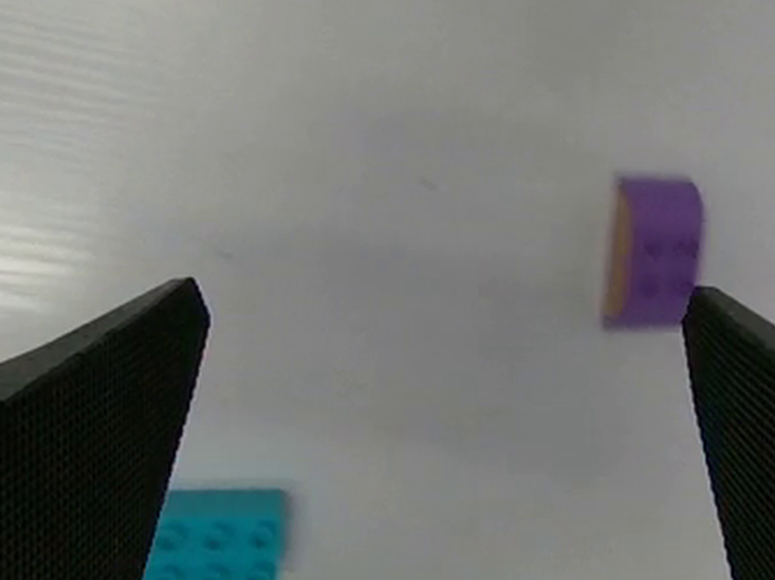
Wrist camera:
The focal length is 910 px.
- Edge to edge, how wide is the purple lego, in inches? Answer in JSON.
- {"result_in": 1.3}
- How far does the purple lego extend at its longest, in inches? Answer in JSON.
- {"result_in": 2.3}
- How far back from the lens is the purple lego, in inches? Answer in JSON.
- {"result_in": 13.7}
- I need the actual distance from the purple lego at (655, 209) to the small teal brick at (218, 537), not the on-screen one. Give it in inches. Answer in JSON.
- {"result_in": 7.9}
